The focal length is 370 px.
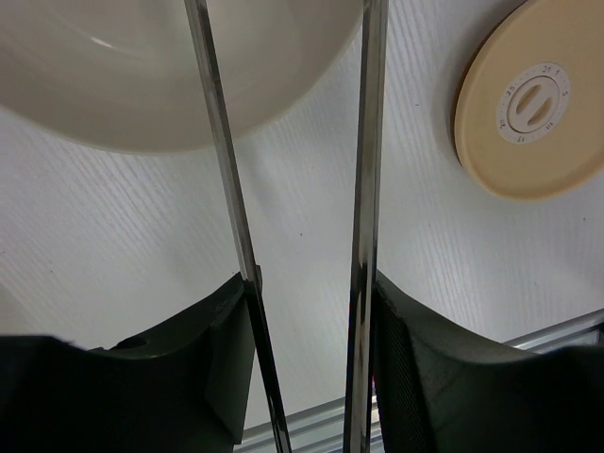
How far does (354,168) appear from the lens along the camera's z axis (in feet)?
0.708

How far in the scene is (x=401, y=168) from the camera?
0.220m

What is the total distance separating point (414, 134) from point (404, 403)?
163mm

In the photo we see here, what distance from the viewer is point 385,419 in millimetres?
104

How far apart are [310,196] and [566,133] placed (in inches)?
6.00

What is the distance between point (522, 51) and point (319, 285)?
17.9 cm

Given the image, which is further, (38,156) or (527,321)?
(527,321)

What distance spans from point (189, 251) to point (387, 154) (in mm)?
134

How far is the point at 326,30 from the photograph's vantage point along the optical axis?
163 millimetres

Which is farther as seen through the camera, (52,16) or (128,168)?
(128,168)

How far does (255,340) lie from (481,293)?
21.2 cm

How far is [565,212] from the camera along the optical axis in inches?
9.96

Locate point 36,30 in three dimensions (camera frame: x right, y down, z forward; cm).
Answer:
(-11.7, -8.5, 15.7)

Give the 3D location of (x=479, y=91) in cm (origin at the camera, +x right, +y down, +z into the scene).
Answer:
(9.0, -7.1, 19.0)

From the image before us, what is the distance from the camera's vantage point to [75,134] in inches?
6.40

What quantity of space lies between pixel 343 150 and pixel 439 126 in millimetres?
56

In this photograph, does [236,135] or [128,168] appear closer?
[236,135]

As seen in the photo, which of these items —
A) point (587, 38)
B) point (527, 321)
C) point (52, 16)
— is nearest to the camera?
point (52, 16)

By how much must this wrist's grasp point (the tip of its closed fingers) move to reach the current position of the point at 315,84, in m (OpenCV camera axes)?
(0.003, -0.083, 0.014)

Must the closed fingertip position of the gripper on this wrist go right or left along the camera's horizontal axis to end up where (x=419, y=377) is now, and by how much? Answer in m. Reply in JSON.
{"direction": "right", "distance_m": 0.020}

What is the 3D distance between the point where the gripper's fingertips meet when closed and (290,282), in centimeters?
10.5

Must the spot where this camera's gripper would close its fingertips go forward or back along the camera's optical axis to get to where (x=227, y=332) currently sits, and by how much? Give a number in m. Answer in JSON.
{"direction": "back", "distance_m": 0.053}

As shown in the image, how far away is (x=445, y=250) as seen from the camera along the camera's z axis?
25.6 centimetres

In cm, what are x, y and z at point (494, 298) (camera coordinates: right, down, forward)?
(14.7, 5.6, 28.7)

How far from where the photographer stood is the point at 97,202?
20.5 cm

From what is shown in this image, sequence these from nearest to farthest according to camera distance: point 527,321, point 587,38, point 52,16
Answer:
point 52,16, point 587,38, point 527,321

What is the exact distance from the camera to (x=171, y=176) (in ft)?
0.668
